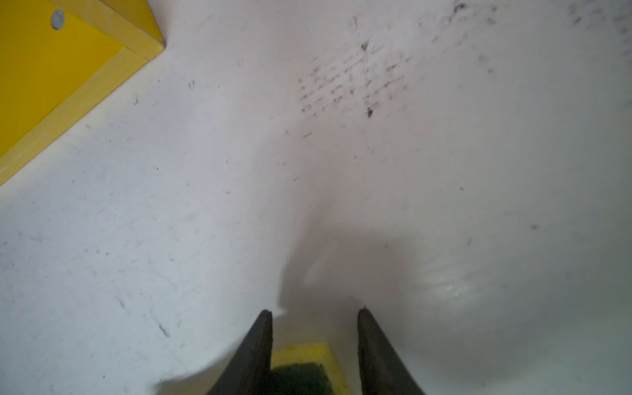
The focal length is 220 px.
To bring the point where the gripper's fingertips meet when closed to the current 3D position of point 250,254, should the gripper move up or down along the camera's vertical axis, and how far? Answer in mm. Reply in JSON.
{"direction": "up", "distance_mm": 23}

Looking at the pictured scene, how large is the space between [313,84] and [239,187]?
5.5cm

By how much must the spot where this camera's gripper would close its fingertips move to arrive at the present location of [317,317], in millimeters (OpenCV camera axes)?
(2, 2, 7)

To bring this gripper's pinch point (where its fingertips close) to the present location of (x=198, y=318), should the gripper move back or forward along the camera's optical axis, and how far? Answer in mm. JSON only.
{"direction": "forward", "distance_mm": 19}

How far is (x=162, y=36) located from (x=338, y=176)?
112 mm

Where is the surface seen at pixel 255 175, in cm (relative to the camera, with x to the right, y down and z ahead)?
(-2.8, -0.8, 10.4)

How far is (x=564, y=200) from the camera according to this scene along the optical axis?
80 millimetres

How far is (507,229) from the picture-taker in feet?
0.28

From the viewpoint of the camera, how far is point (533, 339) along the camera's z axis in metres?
0.08

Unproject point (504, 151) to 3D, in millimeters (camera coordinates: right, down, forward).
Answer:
(71, -15, 83)

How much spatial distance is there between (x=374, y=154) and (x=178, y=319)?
12.5cm

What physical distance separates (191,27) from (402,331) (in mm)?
164

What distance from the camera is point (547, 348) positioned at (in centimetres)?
8.3

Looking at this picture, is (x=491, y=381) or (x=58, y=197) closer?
(x=491, y=381)

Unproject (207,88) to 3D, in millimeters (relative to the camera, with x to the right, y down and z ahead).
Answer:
(-53, -48, 108)

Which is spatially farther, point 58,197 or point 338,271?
point 58,197

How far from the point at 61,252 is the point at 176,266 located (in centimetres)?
8.3

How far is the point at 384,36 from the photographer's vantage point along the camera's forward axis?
0.298ft

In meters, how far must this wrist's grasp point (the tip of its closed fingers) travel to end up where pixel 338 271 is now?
0.02

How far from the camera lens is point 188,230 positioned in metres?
0.11

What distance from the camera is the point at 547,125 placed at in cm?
8.0

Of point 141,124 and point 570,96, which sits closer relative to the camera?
point 570,96

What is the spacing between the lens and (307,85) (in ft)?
0.32

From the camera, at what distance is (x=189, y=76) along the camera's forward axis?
110 millimetres

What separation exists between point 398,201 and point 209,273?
95 mm
